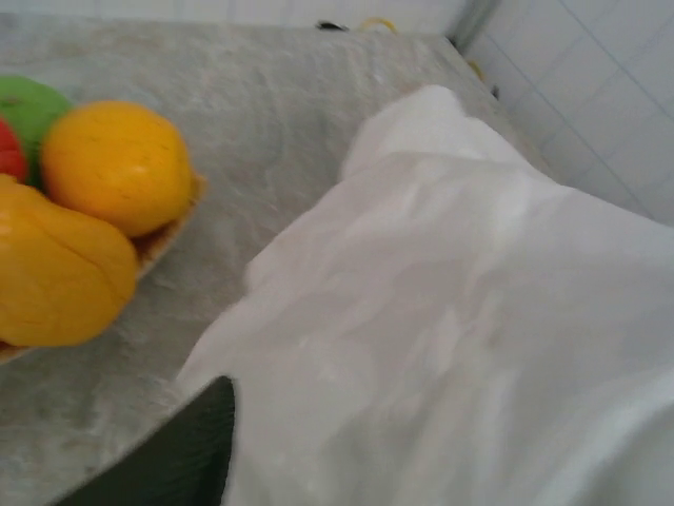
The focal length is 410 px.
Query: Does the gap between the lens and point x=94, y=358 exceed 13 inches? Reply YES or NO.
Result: NO
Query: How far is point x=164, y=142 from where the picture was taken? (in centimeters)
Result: 23.0
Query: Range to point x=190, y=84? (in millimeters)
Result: 388
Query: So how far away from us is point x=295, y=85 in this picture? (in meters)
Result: 0.443
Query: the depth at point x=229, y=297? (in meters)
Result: 0.295
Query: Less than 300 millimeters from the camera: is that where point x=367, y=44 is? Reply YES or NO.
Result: NO
